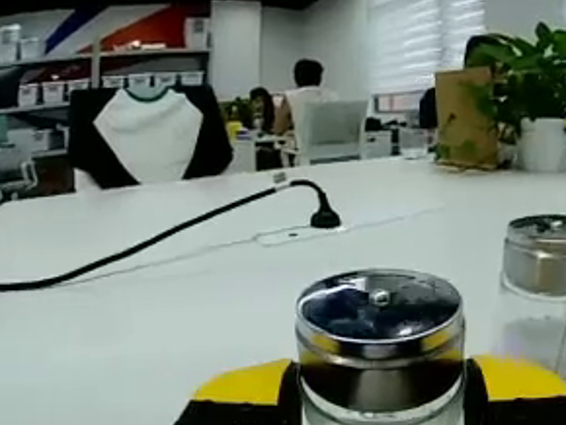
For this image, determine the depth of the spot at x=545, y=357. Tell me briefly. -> Its depth is about 13.1 centimetres.
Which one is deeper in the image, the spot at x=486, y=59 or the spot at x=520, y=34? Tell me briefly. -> The spot at x=520, y=34 is more distant.
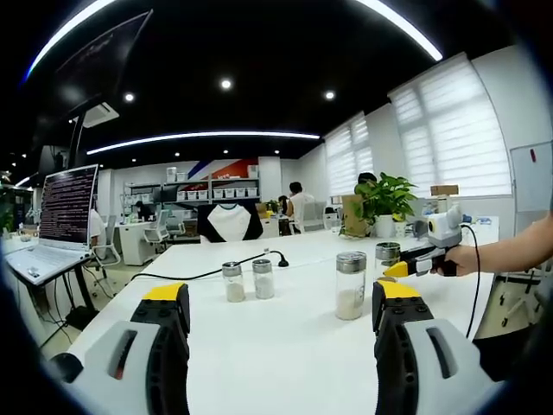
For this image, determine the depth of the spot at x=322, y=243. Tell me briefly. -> Its depth is about 92.9 centimetres.
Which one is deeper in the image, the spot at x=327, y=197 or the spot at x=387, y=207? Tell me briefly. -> The spot at x=327, y=197 is more distant.
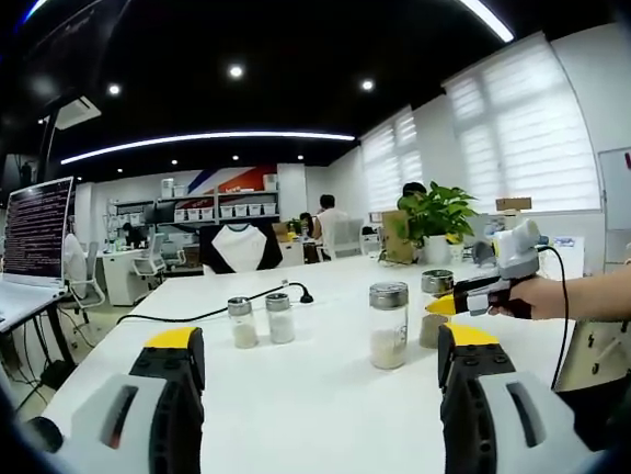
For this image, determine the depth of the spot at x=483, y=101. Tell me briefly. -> Its depth is about 170.1 centimetres.
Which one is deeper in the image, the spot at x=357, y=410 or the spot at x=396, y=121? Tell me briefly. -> The spot at x=396, y=121 is more distant.
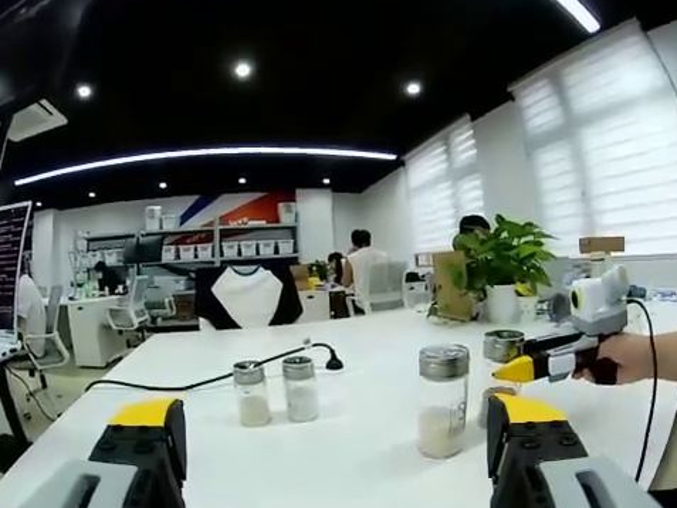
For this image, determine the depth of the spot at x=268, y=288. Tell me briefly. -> Its depth is about 127.8 centimetres.
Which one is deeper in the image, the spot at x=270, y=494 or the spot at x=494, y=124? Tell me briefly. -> The spot at x=494, y=124 is more distant.
